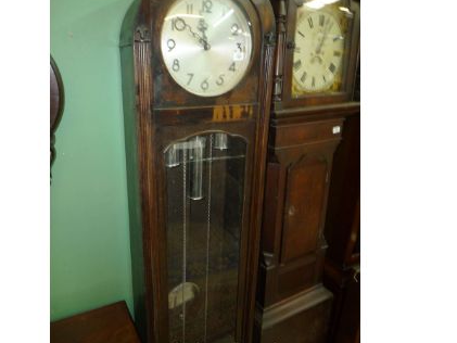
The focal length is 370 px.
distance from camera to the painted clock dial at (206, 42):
1.0 metres.
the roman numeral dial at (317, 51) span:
0.3 metres.
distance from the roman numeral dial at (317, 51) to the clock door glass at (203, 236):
0.7 metres.
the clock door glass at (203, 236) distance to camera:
1.2 metres.
